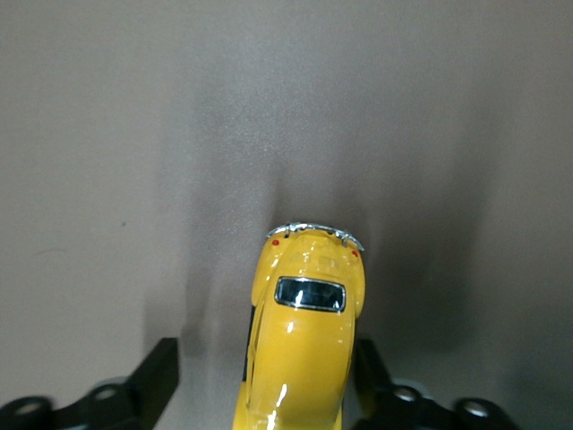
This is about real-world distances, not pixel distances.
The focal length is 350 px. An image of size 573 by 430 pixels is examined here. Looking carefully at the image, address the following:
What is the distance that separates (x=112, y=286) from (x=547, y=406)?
203mm

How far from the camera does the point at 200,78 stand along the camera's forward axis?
0.482 feet

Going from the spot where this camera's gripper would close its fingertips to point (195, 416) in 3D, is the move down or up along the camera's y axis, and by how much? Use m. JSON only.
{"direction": "down", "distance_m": 0.031}

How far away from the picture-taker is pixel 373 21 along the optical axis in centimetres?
14.2

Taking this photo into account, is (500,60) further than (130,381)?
Yes

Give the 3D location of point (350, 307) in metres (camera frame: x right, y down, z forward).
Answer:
(0.022, 0.032, 0.125)

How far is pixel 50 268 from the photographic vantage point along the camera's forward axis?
0.158 m

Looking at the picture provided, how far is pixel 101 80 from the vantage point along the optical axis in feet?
0.489

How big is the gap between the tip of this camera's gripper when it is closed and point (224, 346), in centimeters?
2.1

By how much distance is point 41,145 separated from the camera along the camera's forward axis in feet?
0.501

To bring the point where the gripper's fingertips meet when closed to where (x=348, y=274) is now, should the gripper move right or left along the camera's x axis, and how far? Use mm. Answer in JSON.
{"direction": "right", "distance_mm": 33}

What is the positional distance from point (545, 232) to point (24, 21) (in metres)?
0.241

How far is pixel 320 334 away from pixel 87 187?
0.391 ft

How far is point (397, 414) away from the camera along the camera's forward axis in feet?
0.323

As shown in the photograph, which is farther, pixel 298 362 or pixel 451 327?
pixel 451 327

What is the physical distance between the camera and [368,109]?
0.145 m

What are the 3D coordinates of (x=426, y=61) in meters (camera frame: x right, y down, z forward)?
(0.057, -0.065, 0.143)

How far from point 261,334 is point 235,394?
56mm

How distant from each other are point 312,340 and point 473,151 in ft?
0.335

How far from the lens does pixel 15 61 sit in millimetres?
150

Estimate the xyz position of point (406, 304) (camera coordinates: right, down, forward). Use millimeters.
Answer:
(52, 38, 153)

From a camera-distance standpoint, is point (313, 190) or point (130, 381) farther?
point (313, 190)

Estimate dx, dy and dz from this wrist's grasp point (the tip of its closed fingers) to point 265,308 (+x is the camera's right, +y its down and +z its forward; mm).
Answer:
(2, -30, -39)

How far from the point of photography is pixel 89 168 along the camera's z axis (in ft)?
0.502

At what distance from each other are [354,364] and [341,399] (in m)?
0.025
